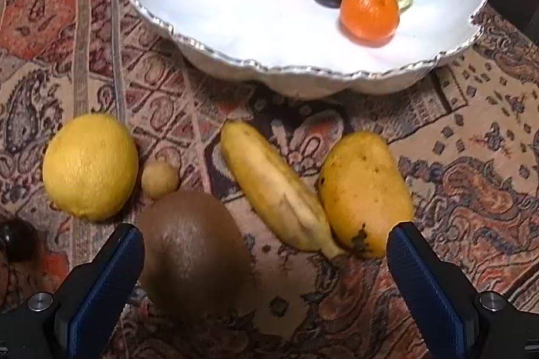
How much does the yellow banana measure along its longest side? Measure in centimetres. Return JSON.

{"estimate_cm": 9.8}

Could you tell me the width of the yellow banana? Measure in centimetres. Return JSON.

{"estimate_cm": 3.0}

What's the distance from my viewpoint to the yellow banana? Measure in centimetres. Return JSON.

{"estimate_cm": 18.4}

